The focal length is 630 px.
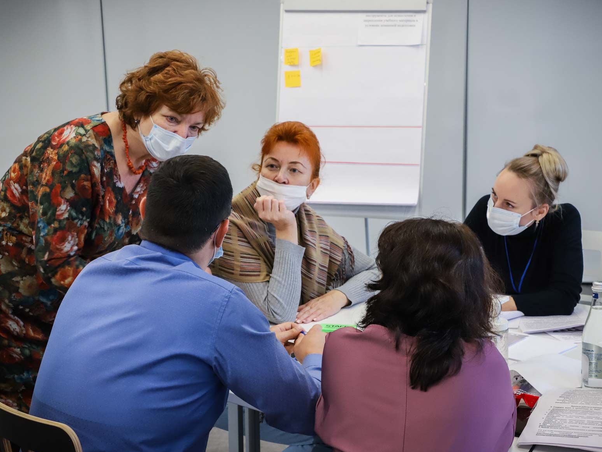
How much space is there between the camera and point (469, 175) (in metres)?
4.16

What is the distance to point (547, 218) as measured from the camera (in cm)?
222

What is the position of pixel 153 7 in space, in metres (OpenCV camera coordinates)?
(-1.02, -1.50, 4.35)

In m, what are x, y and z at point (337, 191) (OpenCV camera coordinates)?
(0.19, -0.18, 3.24)

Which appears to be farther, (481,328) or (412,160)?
(412,160)

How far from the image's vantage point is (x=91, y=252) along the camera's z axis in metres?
1.99

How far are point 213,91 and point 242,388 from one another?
113 cm

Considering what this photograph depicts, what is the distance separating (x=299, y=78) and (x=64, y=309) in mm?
2262

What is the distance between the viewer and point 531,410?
52.2 inches

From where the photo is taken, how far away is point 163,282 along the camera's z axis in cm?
115

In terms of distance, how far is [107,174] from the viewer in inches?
75.9

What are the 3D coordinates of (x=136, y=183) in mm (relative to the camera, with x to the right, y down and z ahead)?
(-548, -143, 2107)

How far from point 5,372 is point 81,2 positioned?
320 centimetres

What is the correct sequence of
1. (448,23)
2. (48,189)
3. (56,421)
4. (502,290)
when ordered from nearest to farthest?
(56,421) → (502,290) → (48,189) → (448,23)

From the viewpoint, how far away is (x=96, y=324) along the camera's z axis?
3.79 ft

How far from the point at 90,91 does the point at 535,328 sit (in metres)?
3.76

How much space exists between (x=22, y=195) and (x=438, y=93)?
2890mm

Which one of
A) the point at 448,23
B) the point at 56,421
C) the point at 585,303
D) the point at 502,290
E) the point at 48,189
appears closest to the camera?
the point at 56,421

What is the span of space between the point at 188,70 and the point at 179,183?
2.75 ft

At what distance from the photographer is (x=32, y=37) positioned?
4.58 m

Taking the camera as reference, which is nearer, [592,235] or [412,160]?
[592,235]

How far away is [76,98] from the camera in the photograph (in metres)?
4.62

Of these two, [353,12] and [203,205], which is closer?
[203,205]
